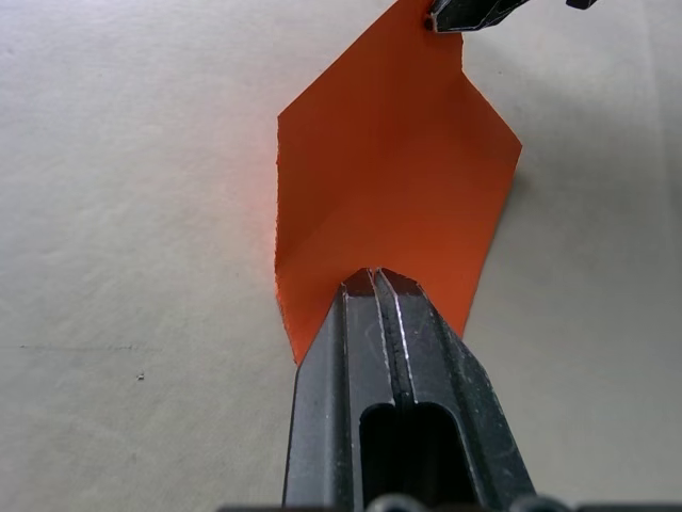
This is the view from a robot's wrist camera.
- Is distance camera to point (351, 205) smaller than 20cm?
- Yes
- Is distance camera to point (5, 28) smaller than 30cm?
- Yes
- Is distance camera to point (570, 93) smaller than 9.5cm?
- No
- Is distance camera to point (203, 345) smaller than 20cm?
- Yes
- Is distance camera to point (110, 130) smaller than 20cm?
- Yes
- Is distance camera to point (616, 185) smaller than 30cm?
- Yes
